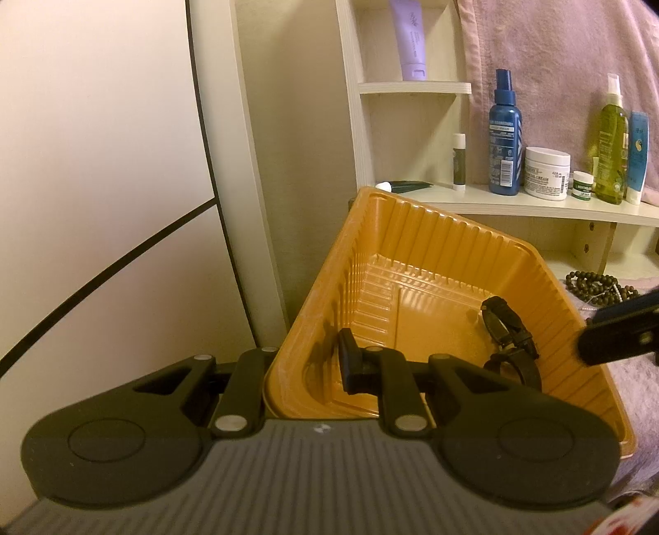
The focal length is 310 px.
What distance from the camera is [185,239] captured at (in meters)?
0.363

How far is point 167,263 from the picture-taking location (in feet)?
1.093

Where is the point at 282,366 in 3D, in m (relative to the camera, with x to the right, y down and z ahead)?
(-0.014, 0.035, 0.099)

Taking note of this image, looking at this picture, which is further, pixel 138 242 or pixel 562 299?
pixel 138 242

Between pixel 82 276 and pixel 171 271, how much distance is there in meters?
0.128

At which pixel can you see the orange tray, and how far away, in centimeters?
(412, 230), 31.0 centimeters

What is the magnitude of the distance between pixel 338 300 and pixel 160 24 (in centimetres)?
38.9

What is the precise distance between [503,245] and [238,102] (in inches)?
14.66

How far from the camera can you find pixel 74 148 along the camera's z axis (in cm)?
19.4

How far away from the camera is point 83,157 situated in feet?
0.675

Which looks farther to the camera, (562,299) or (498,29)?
(498,29)

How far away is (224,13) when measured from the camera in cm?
29.7

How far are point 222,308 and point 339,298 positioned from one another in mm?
326

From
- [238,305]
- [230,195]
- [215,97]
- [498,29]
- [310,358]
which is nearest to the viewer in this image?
[310,358]

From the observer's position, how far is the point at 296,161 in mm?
432

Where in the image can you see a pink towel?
(640, 405)

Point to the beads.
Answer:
(597, 283)

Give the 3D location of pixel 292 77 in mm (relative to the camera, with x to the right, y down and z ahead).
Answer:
(-42, -256, 371)

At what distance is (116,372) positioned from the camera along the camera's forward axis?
0.247 m

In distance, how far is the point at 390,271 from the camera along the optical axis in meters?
0.303
